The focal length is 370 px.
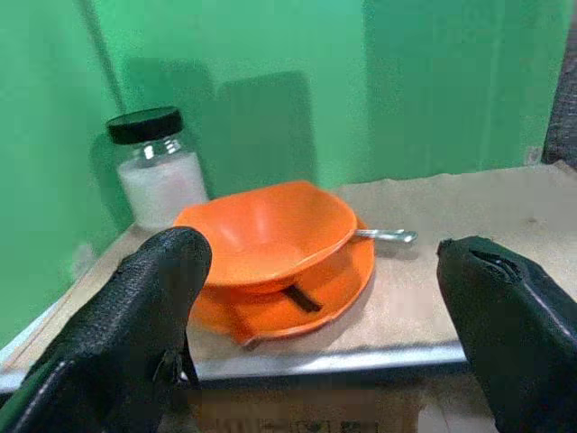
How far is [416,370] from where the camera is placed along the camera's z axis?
260 mm

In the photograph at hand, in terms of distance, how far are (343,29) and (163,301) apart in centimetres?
47.5

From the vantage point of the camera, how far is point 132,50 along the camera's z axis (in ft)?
1.62

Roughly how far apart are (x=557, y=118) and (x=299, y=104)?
34.9 centimetres

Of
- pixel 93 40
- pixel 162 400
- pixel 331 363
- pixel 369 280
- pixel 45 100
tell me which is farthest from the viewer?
pixel 93 40

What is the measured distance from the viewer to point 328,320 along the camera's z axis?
0.29 meters

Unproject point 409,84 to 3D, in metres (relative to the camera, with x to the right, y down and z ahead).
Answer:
(0.157, -0.175, 0.486)

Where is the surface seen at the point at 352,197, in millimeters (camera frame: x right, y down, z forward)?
(84, -27, 508)

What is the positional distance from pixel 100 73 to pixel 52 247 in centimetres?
24.0

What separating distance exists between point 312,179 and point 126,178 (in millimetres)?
257

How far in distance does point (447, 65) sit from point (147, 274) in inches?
19.91

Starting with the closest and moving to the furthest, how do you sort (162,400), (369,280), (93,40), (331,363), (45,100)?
(162,400) < (331,363) < (369,280) < (45,100) < (93,40)

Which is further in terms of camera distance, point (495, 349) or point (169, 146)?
point (169, 146)

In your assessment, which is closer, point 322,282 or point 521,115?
point 322,282

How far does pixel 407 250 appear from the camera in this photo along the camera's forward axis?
379 mm

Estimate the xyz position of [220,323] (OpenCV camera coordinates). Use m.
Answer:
(-0.059, 0.089, 0.306)

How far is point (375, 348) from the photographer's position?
0.903 ft

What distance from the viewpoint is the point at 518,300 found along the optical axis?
0.07 meters

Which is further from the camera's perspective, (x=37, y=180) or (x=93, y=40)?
(x=93, y=40)

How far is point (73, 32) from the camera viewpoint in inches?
17.59

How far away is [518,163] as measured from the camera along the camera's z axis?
20.57 inches

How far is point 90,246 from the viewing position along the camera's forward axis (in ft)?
1.48

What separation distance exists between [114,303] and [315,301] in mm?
266
